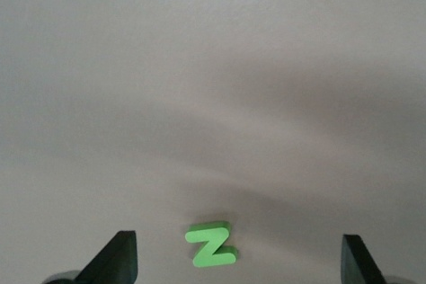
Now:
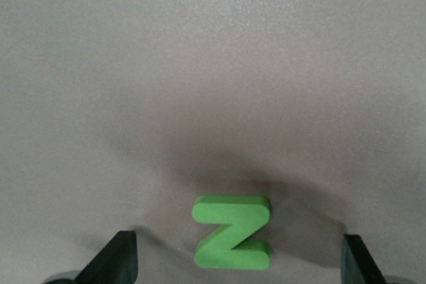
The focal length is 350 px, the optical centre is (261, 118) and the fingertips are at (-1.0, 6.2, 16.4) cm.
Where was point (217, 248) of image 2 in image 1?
[205, 255]
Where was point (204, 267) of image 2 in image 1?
[200, 266]
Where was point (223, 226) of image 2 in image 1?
[205, 242]
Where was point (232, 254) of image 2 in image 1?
[214, 257]
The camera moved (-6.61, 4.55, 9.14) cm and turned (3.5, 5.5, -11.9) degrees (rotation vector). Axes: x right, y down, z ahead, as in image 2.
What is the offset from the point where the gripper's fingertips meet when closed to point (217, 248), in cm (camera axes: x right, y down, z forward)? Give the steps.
In image 1: (205, 255)
Lens distortion: small
Corrected for the turn = (205, 255) rotated by (-3.5, -5.5, 11.9) degrees = (137, 265)
Disparity in x = 137 − 217 = -80 px
Pixels from centre = 137 − 261 = -124 px
Depth = (focal length × move right − pixels from centre × move ahead) ÷ disparity = (350 × (-6.61) − (-124) × 9.14) ÷ (-80) = (-2313.5 − (-1133.36)) ÷ (-80) = -1180.14 ÷ (-80) = 14.8 cm
Right of the camera = (x − centre x) × depth ÷ focal length = (217 − 261) × 14.8 ÷ 350 = -1.9 cm
Down from the camera = (y − centre y) × depth ÷ focal length = (248 − 118) × 14.8 ÷ 350 = 5.5 cm
From the fingertips = (right, down, depth) − fingertips = (-1.9, 5.5, 14.8) − (-1.0, 6.2, 16.4) = (-0.9, -0.7, -1.6) cm
Between the fingers? yes
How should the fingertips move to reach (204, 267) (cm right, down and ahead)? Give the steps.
In image 1: (200, 266)
Lens distortion: small
Corrected for the turn = (200, 266) rotated by (-3.5, -5.5, 11.9) degrees = (129, 276)
Disparity in x = 129 − 204 = -75 px
Pixels from centre = 129 − 261 = -132 px
Depth = (focal length × move right − pixels from centre × move ahead) ÷ disparity = (350 × (-6.61) − (-132) × 9.14) ÷ (-75) = (-2313.5 − (-1206.48)) ÷ (-75) = -1107.02 ÷ (-75) = 14.8 cm
Right of the camera = (x − centre x) × depth ÷ focal length = (204 − 261) × 14.8 ÷ 350 = -2.4 cm
Down from the camera = (y − centre y) × depth ÷ focal length = (267 − 118) × 14.8 ÷ 350 = 6.3 cm
From the fingertips = (right, down, depth) − fingertips = (-2.4, 6.3, 14.8) − (-1.0, 6.2, 16.4) = (-1.4, 0.1, -1.6) cm
Between the fingers? yes
